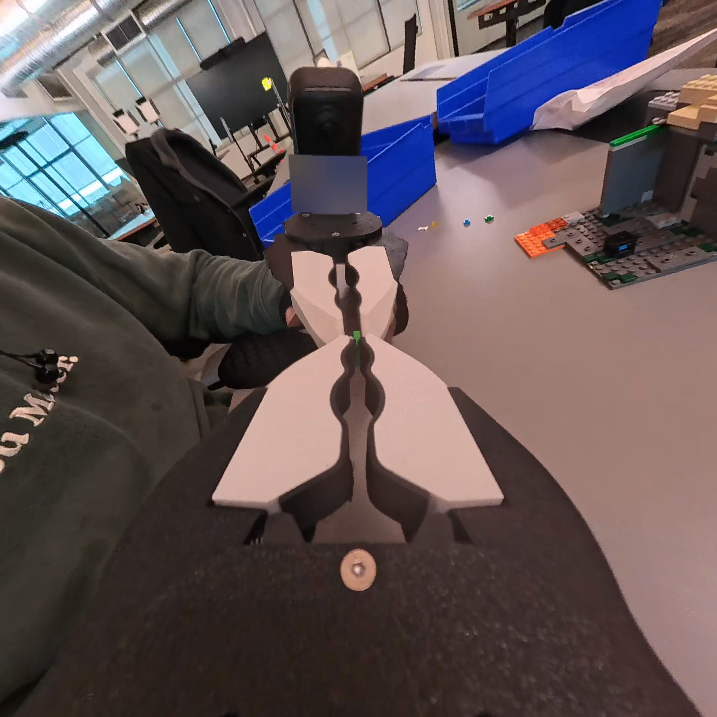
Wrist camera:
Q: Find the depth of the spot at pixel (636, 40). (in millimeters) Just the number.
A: 478
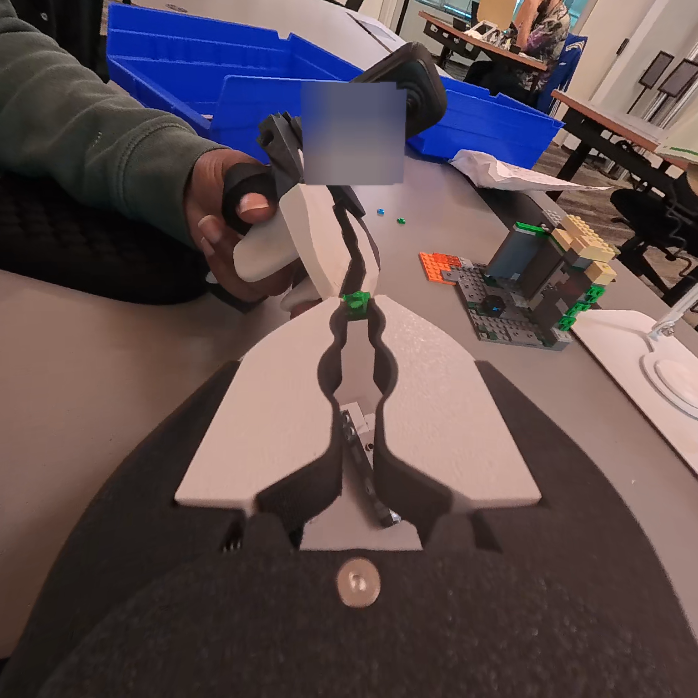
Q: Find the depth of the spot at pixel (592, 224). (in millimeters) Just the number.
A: 2927
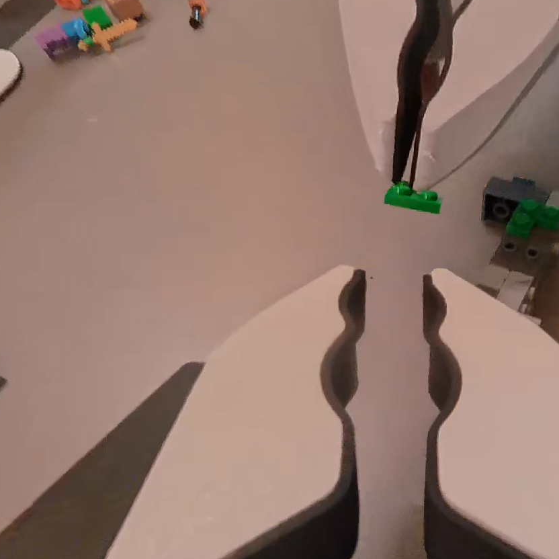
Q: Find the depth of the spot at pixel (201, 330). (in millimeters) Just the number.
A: 224
